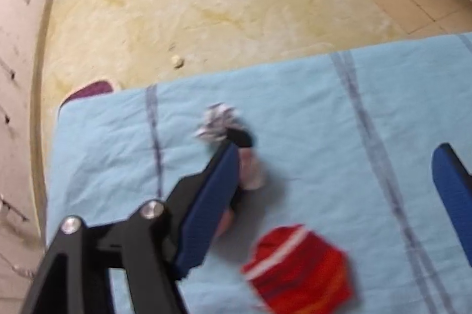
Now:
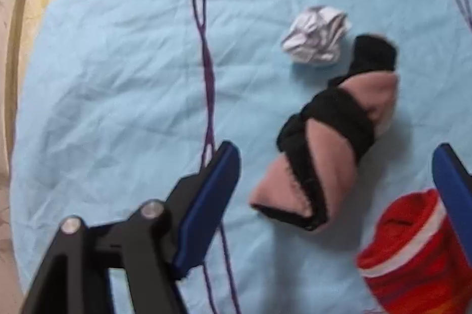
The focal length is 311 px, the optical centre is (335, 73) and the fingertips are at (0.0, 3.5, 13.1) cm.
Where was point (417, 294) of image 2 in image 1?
[285, 297]
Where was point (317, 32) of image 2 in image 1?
[213, 123]
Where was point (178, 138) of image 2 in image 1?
[143, 193]
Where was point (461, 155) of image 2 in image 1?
[332, 199]
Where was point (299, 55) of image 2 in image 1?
[204, 139]
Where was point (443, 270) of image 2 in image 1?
[298, 281]
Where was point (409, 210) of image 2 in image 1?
[278, 238]
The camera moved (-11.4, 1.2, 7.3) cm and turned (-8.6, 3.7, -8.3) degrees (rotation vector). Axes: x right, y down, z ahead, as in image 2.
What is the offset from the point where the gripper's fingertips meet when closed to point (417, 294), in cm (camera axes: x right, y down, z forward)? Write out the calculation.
In image 1: (285, 297)
Lens distortion: too large to triangulate
Estimated depth ~ 12.7 cm
Right of the camera ~ 4.3 cm
Down from the camera ~ 11.5 cm
Offset = (right, down, depth) - fingertips = (4.3, 11.5, 12.7) - (0.0, 3.5, 13.1) = (4.3, 8.0, -0.4) cm
Between the fingers? no
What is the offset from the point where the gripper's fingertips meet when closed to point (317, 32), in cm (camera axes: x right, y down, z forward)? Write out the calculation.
In image 1: (213, 123)
Lens distortion: too large to triangulate
Estimated depth ~ 17.3 cm
Right of the camera = (x - centre x) * depth / focal length = (317 - 335) * 17.3 / 311 = -1.0 cm
Down from the camera = (y - centre y) * depth / focal length = (32 - 73) * 17.3 / 311 = -2.3 cm
Offset = (right, down, depth) - fingertips = (-1.0, -2.3, 17.3) - (0.0, 3.5, 13.1) = (-1.0, -5.8, 4.2) cm
Between the fingers? no
